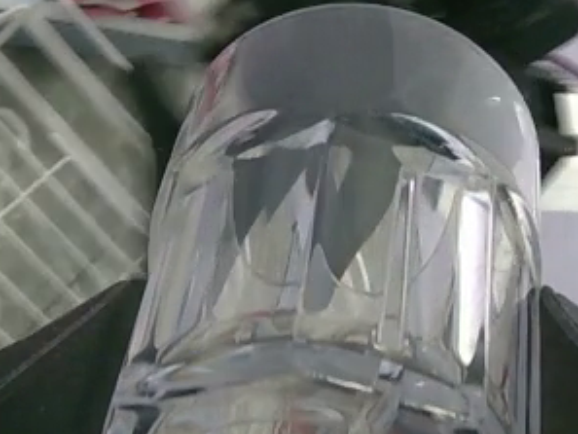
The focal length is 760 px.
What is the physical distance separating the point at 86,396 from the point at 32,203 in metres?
0.480

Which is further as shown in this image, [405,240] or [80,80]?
[80,80]

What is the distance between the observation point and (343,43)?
141 mm

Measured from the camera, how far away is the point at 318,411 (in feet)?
0.332

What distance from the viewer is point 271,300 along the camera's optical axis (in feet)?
0.356

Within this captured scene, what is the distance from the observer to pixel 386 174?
119mm

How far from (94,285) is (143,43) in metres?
0.187

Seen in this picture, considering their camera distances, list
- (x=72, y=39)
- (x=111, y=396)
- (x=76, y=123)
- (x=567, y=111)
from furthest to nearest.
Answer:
(x=76, y=123) → (x=72, y=39) → (x=567, y=111) → (x=111, y=396)

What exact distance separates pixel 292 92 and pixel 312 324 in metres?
0.048

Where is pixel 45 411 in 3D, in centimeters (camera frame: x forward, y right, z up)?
(10.2, -3.1, -2.5)

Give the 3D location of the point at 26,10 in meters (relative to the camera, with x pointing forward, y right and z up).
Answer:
(0.506, -0.166, 0.132)

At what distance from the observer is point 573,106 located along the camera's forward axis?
1.313 feet

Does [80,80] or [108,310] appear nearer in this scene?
[108,310]

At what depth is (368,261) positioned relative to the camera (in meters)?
0.111

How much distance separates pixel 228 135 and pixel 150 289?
0.029 metres

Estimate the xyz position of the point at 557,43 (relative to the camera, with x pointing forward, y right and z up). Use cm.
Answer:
(32.8, 12.0, 7.7)

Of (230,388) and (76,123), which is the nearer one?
(230,388)

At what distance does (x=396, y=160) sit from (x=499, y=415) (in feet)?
0.139

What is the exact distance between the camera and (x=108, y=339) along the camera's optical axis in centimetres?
12.5

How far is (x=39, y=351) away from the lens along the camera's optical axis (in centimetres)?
10.9

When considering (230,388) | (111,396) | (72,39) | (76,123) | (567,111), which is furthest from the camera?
(76,123)

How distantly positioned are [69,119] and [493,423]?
565 millimetres

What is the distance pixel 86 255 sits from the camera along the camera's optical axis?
582 millimetres
